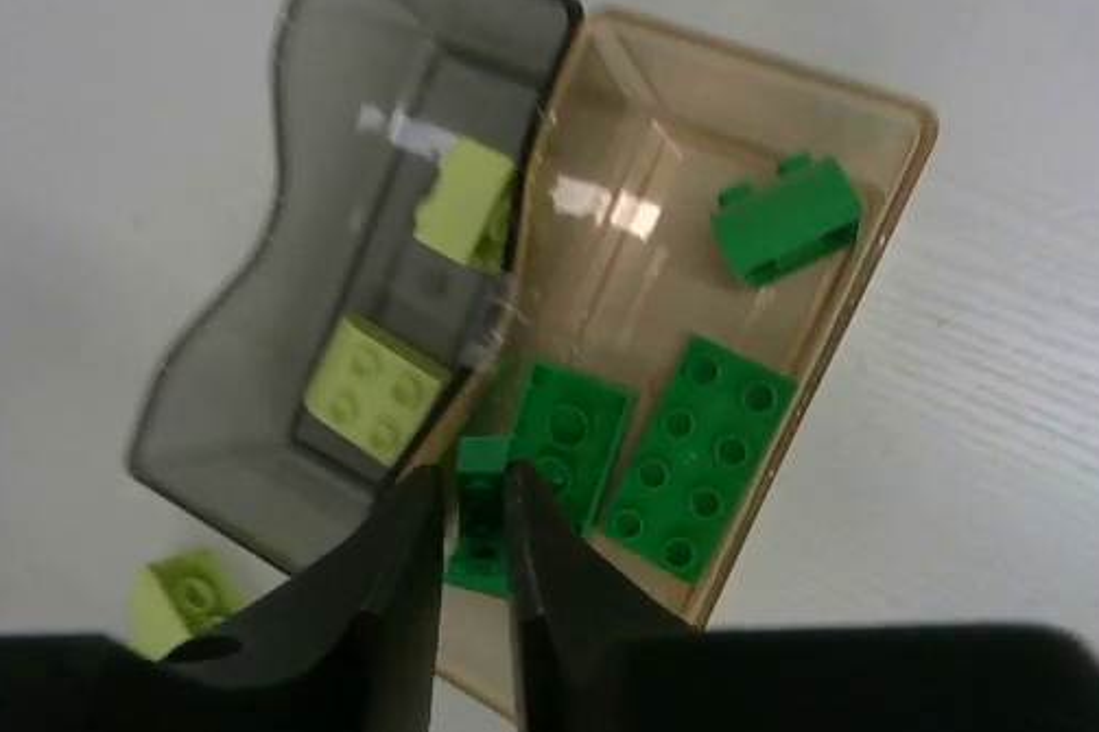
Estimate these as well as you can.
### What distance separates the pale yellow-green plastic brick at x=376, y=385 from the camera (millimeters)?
The depth is 264 mm.

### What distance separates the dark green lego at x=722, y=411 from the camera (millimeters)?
The depth is 234 mm.

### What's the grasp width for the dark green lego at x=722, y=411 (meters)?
I'd put it at 0.032 m.

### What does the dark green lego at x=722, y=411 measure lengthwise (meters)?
It comes to about 0.062 m.

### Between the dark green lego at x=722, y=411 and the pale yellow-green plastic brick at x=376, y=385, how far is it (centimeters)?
About 10.2 cm.

